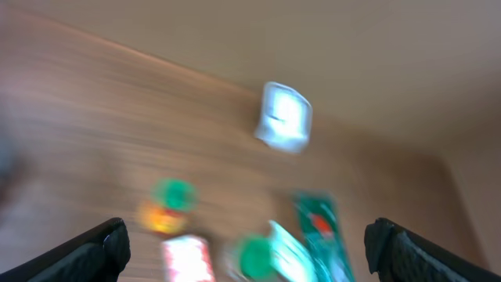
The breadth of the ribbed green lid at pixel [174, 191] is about 8 centimetres.
